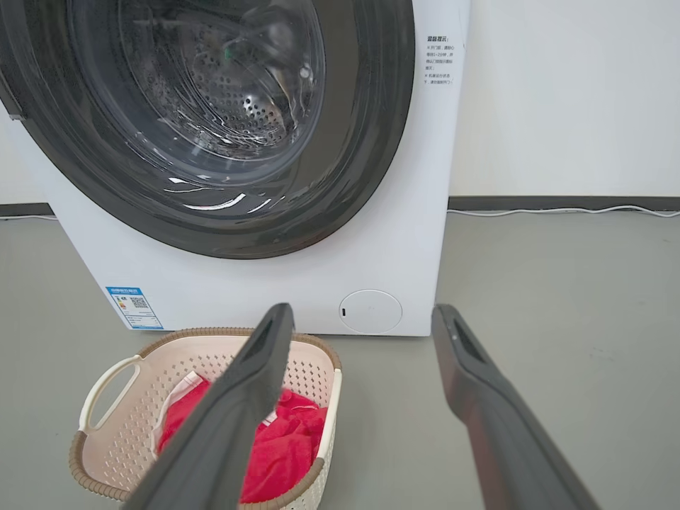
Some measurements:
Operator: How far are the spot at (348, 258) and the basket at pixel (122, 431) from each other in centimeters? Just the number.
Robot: 39.1
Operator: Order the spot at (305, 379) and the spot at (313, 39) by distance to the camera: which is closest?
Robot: spot at (313, 39)
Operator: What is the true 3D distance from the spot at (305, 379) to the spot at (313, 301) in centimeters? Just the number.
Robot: 15.2
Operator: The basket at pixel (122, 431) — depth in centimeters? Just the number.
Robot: 44.7
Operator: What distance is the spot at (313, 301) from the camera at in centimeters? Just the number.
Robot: 61.6
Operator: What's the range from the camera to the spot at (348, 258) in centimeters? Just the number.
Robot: 56.5
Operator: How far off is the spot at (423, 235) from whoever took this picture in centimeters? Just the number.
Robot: 53.8
